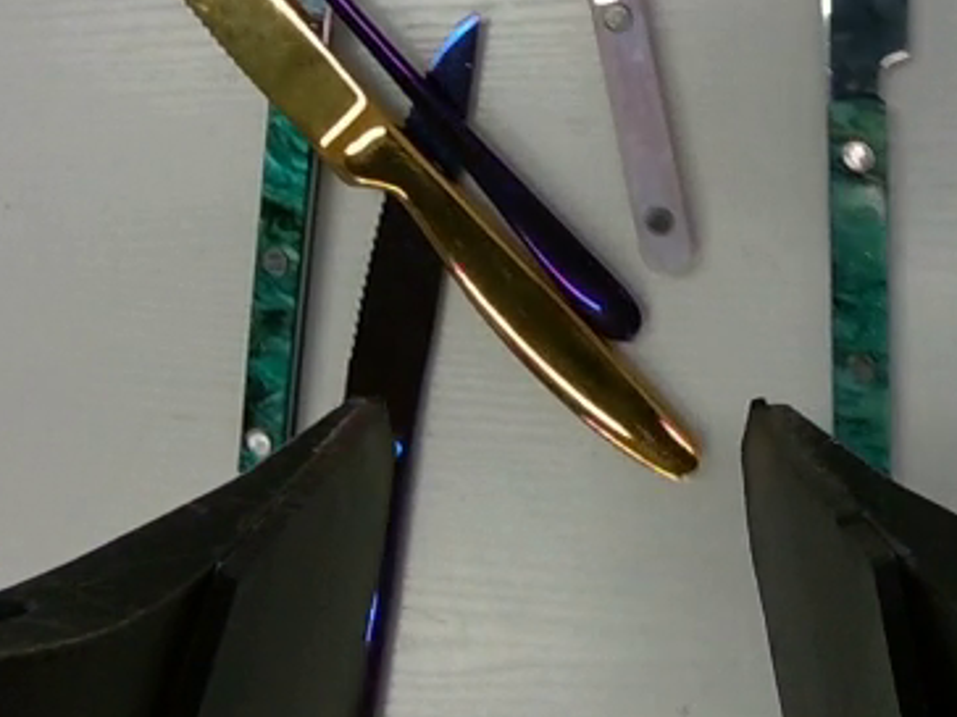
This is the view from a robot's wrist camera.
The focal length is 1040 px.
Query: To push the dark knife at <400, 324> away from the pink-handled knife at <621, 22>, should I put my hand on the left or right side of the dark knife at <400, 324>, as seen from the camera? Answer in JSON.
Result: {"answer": "right"}
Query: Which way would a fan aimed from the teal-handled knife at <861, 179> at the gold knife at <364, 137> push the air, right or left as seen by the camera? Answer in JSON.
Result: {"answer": "left"}
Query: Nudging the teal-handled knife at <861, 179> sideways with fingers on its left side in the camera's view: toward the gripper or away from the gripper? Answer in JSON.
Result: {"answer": "away from the gripper"}
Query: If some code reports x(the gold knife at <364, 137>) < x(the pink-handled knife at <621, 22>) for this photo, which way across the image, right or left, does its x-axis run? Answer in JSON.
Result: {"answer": "right"}
